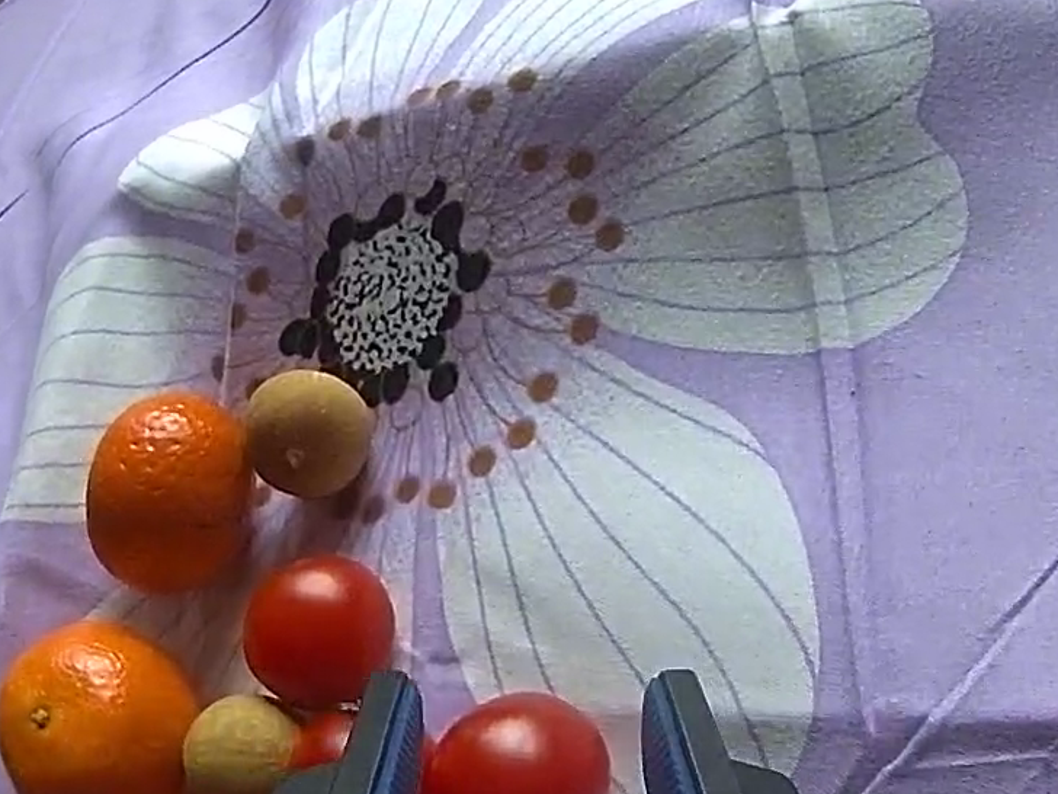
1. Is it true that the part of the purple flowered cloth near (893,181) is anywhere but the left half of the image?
yes
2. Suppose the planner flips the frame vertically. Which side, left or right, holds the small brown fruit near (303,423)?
left
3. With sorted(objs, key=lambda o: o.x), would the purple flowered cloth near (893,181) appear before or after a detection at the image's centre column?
after
